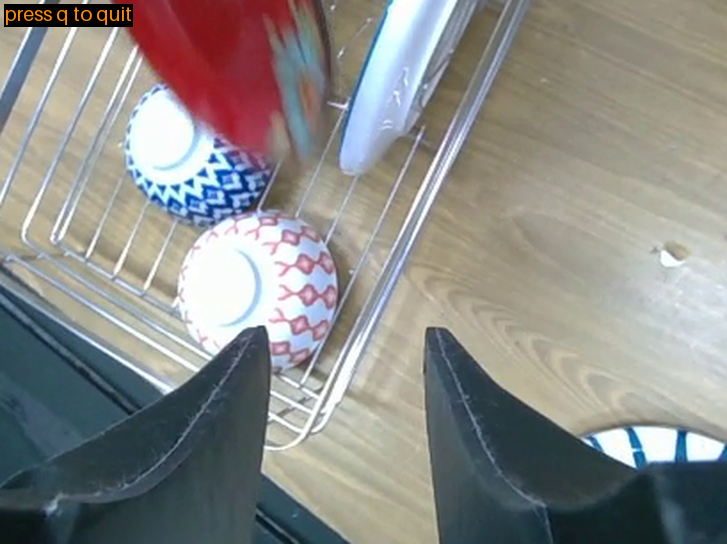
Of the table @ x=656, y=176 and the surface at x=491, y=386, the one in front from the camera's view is the surface at x=491, y=386.
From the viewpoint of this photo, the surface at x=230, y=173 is 48.4 centimetres away.
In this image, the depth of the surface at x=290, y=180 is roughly 53.5 centimetres.
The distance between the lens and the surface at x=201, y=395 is 10.7 centimetres.
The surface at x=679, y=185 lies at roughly 45.0 centimetres from the camera.
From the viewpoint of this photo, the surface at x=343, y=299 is 48.8 centimetres away.
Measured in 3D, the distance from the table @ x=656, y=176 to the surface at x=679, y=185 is 1.6 centimetres.
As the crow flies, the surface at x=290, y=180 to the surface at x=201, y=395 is 43.8 centimetres.
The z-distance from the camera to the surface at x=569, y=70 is 47.7 centimetres.
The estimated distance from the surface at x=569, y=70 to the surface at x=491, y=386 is 41.9 centimetres.
